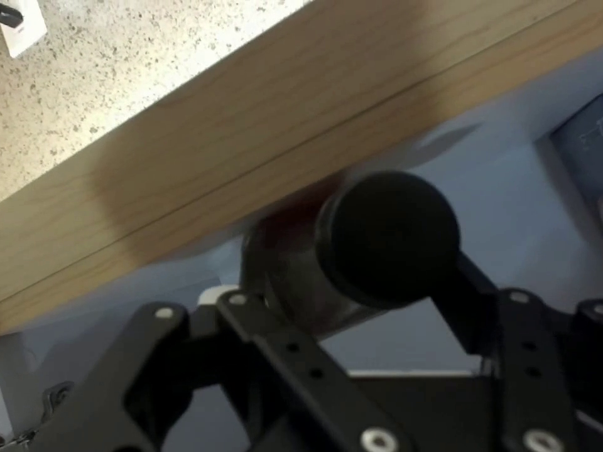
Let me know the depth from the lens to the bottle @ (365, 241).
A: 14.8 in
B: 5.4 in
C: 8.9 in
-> B
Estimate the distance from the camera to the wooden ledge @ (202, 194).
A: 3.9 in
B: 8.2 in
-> B
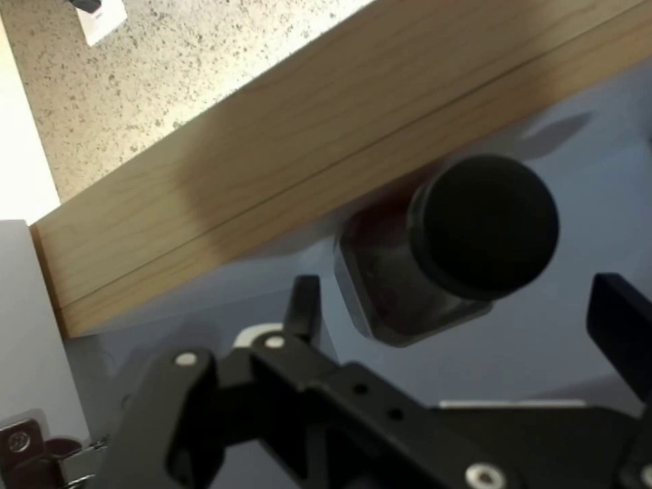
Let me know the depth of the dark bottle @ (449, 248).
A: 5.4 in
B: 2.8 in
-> A
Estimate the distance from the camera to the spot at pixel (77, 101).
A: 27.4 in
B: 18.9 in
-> A
